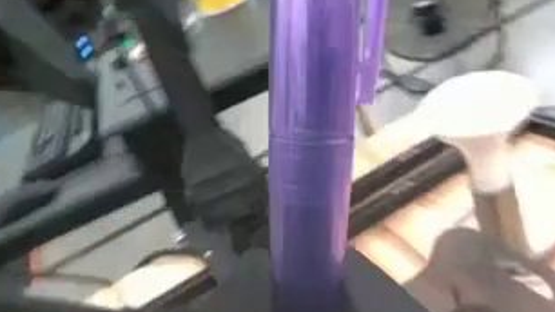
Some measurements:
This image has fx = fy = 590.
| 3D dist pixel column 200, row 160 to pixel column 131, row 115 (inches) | 13.7 |
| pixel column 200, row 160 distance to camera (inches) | 24.0 |
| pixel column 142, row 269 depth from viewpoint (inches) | 30.9 |
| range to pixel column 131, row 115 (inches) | 36.0 |
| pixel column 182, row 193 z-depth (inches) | 36.5 |
